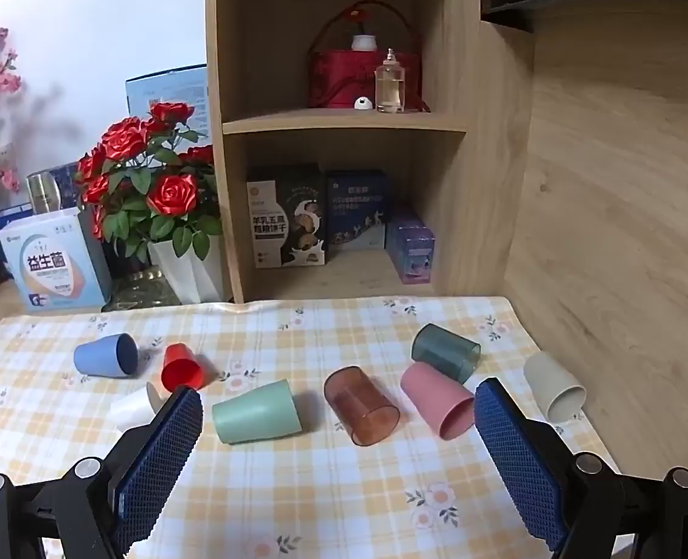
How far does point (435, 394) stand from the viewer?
1.501 ft

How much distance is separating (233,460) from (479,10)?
776mm

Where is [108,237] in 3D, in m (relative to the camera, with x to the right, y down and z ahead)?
(-0.385, -0.072, 0.529)

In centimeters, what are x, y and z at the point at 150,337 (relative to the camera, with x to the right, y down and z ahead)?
(-36.1, 10.7, 63.2)

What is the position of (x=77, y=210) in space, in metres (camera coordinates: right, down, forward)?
(-0.587, -0.158, 0.672)

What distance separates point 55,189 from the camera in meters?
0.710

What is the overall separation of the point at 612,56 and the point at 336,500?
67.2 cm

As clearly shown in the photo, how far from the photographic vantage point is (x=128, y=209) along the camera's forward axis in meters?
0.531

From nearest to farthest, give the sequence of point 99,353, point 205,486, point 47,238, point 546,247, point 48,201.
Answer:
point 205,486 → point 99,353 → point 546,247 → point 47,238 → point 48,201

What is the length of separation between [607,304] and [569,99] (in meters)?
0.319

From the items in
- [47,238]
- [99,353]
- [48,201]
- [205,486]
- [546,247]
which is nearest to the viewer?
[205,486]

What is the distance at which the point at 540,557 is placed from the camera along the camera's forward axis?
0.960 ft

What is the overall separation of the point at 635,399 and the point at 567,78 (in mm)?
484

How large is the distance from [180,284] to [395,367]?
43.8 centimetres

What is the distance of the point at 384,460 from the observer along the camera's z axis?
43.3 cm

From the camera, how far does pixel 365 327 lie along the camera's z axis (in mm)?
674

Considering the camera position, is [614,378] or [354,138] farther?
[354,138]

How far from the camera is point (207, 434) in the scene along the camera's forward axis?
1.496ft

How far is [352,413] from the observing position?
0.437m

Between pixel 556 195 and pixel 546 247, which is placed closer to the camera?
pixel 556 195

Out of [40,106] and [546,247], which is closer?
[546,247]

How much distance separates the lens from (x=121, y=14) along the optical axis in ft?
2.189

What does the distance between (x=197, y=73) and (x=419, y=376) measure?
78.3cm
